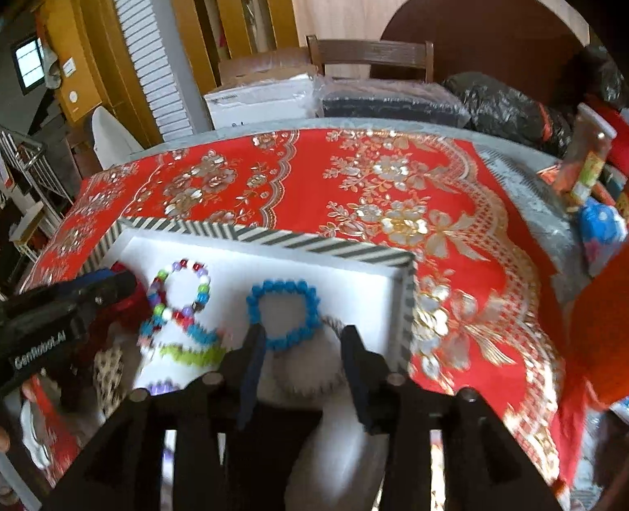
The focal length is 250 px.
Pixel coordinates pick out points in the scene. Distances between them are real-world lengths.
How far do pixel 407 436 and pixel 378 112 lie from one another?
53.2cm

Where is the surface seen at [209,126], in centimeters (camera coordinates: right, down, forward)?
(-50.5, -64.2, 104.0)

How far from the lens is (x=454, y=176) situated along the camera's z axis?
0.292m

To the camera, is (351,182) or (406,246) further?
(351,182)

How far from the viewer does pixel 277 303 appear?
0.194m

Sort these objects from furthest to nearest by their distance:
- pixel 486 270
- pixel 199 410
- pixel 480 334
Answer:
pixel 486 270, pixel 480 334, pixel 199 410

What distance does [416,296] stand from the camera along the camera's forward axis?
0.148 m

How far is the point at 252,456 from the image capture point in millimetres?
99

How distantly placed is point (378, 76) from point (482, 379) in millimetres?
1024

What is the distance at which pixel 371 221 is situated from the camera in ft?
0.812

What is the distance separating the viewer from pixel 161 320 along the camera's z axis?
181 mm

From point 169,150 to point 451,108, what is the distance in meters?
0.600

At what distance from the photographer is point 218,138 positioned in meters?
0.431

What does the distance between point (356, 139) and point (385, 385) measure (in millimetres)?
364

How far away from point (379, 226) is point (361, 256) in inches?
2.63

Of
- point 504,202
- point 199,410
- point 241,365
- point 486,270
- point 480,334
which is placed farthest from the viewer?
point 504,202

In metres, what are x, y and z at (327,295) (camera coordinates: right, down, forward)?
(0.011, 0.031, 0.195)

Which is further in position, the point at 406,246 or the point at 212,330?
the point at 406,246

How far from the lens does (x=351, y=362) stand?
0.096 m

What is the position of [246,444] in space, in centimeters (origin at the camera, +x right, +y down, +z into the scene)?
(-3.5, 10.2, 10.4)

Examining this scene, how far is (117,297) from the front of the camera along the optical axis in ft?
0.425

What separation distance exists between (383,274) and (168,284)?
19.8 cm

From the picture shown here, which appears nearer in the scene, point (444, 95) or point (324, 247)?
point (324, 247)
